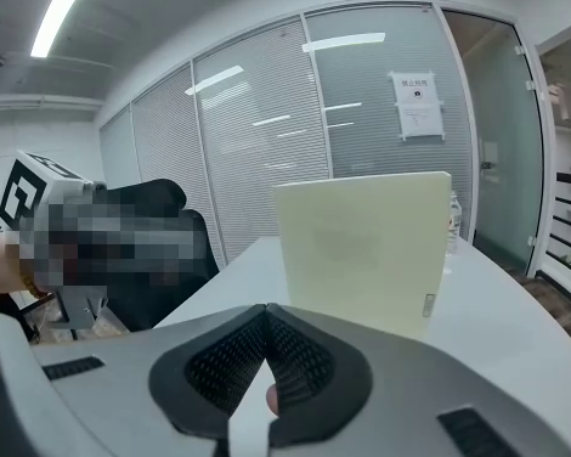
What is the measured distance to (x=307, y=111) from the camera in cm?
118.1

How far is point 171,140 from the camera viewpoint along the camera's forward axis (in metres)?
1.563

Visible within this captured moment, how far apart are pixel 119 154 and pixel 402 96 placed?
3.262 metres

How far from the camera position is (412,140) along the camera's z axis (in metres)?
1.064

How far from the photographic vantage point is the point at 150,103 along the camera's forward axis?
1.521m

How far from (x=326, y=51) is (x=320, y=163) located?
866 millimetres

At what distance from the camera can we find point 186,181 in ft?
5.363

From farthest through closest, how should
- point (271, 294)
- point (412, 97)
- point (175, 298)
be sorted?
point (412, 97) → point (175, 298) → point (271, 294)

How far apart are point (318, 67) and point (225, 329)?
1.595 m

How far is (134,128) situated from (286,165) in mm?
2077

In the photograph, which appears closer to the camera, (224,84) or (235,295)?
(235,295)

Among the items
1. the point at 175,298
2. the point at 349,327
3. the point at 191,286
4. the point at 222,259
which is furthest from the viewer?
the point at 222,259

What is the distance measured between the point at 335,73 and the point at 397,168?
2.642 feet

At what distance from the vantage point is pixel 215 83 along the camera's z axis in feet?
4.220

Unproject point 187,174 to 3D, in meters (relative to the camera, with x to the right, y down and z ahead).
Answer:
(-0.954, -0.528, 1.607)

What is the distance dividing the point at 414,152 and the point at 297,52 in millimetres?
1132

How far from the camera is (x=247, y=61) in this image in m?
1.167

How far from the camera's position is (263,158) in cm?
136.6

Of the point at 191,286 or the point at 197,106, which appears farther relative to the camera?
the point at 197,106

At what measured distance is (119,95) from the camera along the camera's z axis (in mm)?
1620

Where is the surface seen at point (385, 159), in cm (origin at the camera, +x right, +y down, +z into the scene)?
(70.2, -46.6, 115.9)

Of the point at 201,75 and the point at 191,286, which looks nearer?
the point at 191,286

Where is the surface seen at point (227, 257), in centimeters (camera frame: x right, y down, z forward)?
(-55.6, 28.1, 171.9)
